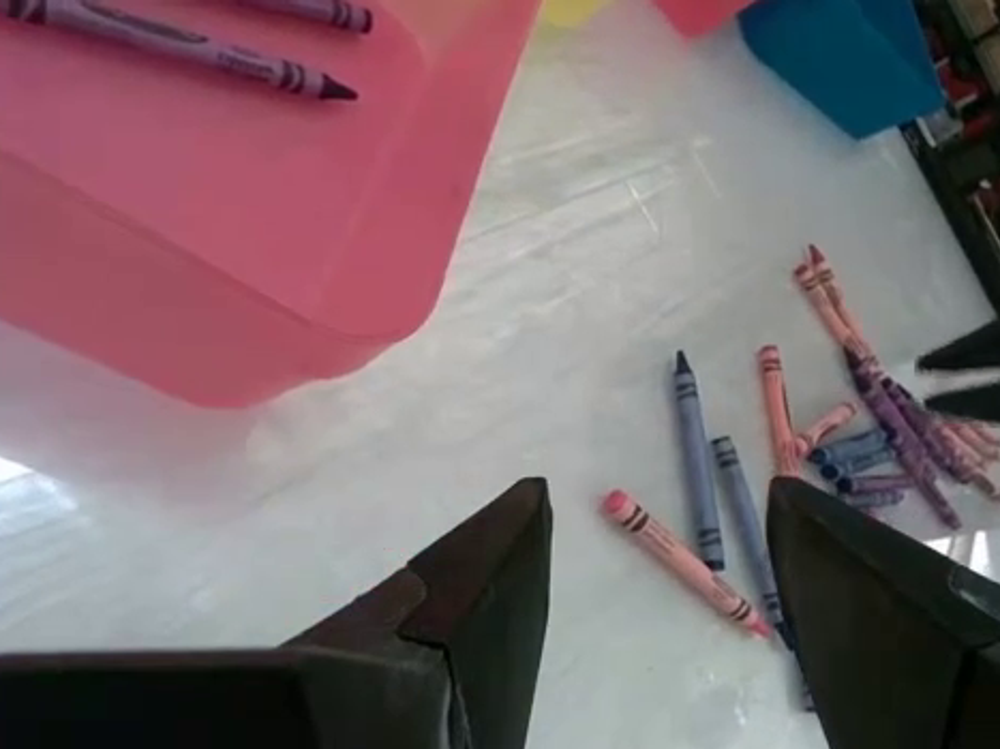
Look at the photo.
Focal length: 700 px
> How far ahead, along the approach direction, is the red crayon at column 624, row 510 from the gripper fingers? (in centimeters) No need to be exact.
Roughly 12cm
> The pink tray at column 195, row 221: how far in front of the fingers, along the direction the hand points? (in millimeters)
Roughly 84mm
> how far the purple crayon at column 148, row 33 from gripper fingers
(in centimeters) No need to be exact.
Roughly 18cm
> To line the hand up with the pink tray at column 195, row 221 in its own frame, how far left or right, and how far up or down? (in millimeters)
Left: 113mm / up: 36mm
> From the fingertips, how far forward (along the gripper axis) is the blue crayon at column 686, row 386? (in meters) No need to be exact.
Roughly 0.18m
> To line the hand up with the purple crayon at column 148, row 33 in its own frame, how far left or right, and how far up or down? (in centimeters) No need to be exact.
Left: 13cm / up: 8cm
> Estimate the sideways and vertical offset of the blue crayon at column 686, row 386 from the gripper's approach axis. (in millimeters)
Right: 28mm / down: 43mm
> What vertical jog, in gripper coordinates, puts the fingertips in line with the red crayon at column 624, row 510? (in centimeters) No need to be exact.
Down: 7cm
